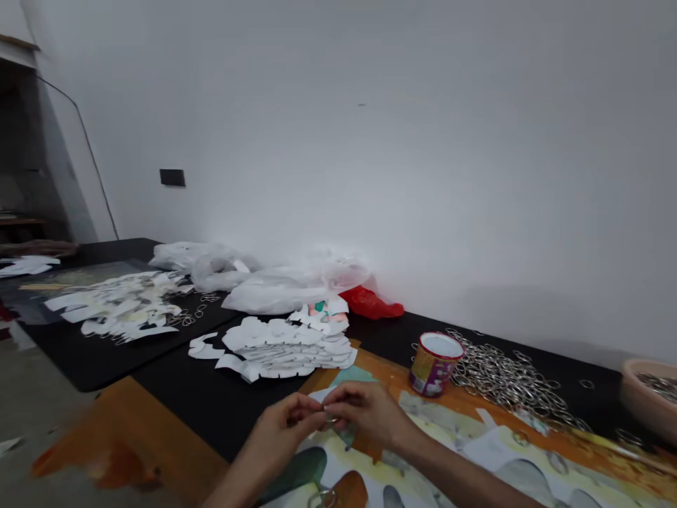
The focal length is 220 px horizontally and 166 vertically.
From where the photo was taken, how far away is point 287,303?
1.965ft

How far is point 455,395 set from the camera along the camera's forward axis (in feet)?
1.39

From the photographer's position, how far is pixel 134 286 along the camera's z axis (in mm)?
618

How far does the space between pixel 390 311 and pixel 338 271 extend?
0.21 metres

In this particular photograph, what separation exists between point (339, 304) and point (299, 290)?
0.401 ft

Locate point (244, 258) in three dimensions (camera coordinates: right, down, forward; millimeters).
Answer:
(-388, 26, 906)

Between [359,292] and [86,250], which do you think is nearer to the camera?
[359,292]

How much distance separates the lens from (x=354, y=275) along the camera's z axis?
0.65 meters

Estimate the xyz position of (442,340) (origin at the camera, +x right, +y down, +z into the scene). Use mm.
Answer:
(191, 213, 418)

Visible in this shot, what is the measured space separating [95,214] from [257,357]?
178.3cm

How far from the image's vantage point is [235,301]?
59.8 centimetres

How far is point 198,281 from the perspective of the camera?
0.75 metres

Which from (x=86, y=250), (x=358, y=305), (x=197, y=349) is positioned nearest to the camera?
(x=197, y=349)

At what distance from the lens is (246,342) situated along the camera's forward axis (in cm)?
47.7

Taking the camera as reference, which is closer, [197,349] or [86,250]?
[197,349]

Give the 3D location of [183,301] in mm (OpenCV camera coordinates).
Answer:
(-469, 192, 662)

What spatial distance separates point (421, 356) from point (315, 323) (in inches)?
9.82

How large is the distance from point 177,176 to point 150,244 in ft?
2.88

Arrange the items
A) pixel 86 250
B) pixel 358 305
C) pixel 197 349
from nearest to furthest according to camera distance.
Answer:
pixel 197 349 → pixel 358 305 → pixel 86 250

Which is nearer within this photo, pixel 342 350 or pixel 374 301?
pixel 342 350

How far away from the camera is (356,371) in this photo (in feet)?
1.50

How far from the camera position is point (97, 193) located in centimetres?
133.8

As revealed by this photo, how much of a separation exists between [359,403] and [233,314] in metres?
0.44
